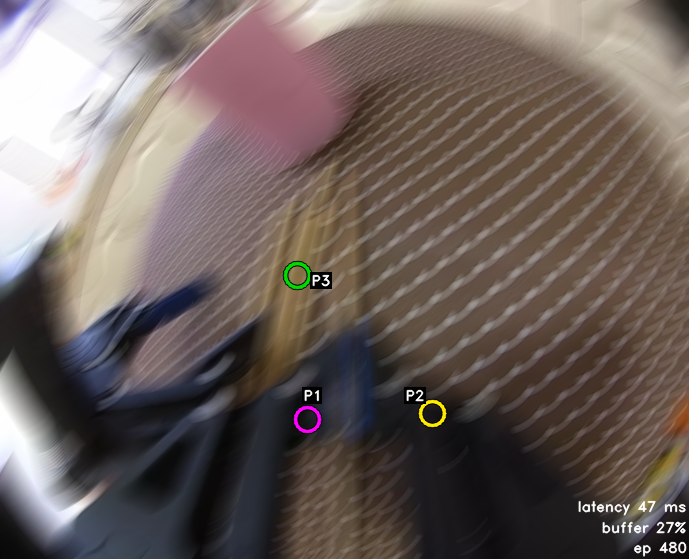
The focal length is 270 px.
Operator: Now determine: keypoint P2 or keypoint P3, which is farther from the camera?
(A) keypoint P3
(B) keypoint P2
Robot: (A) keypoint P3
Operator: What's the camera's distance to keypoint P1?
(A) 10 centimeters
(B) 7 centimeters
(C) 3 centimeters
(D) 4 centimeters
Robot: (B) 7 centimeters
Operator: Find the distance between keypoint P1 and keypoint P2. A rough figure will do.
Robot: 4 centimeters
